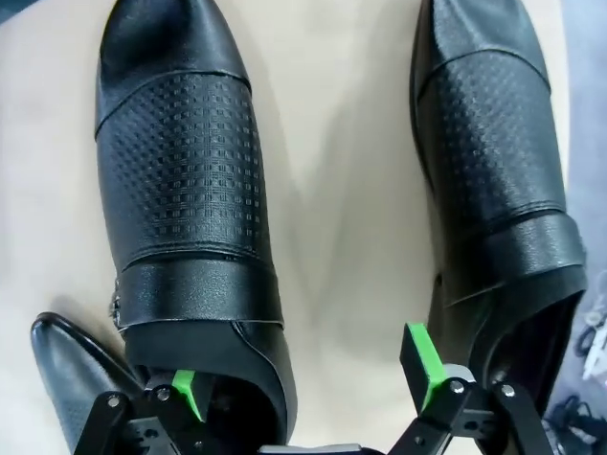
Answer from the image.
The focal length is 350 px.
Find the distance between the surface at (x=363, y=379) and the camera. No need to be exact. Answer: 10 in
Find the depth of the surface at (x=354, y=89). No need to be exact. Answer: 7 in
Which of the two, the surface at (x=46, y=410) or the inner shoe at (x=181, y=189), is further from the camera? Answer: the surface at (x=46, y=410)
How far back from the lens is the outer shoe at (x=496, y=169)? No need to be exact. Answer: 5 in
